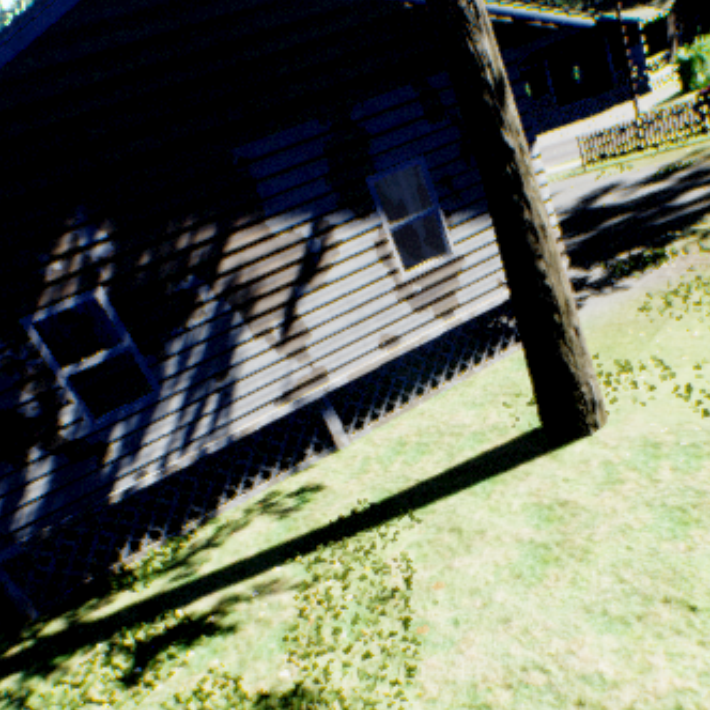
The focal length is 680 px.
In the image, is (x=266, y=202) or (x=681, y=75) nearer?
(x=266, y=202)

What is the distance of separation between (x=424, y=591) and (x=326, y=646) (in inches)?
44.2

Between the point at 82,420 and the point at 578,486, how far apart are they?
659 cm

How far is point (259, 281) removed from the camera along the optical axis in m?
10.5

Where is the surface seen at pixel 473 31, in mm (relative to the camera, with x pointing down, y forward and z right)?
(-3150, 7448, 1248)

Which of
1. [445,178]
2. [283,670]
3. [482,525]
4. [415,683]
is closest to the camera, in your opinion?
[415,683]

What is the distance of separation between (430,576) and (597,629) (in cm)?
211

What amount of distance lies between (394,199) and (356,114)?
6.58 metres

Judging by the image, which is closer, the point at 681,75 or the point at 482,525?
the point at 482,525

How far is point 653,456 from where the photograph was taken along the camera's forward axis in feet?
24.0

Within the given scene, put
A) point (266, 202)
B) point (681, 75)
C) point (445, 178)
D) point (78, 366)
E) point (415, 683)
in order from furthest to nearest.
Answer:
point (681, 75)
point (445, 178)
point (266, 202)
point (78, 366)
point (415, 683)

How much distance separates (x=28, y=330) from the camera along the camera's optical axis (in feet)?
31.3

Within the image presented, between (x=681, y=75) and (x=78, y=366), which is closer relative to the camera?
(x=78, y=366)

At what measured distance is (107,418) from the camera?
9979 mm

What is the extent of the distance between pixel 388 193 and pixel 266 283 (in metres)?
7.71

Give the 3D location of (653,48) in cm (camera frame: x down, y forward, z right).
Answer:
(-2286, 5406, 2285)

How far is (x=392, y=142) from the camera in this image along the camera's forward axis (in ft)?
36.0

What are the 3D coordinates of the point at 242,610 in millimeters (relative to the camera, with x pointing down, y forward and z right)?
(2966, 7819, -1293)

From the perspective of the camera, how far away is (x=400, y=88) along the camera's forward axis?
1095 centimetres

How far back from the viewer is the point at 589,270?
15281 millimetres

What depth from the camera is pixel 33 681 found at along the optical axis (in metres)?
8.26

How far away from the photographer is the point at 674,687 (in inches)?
171

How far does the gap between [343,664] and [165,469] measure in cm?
492
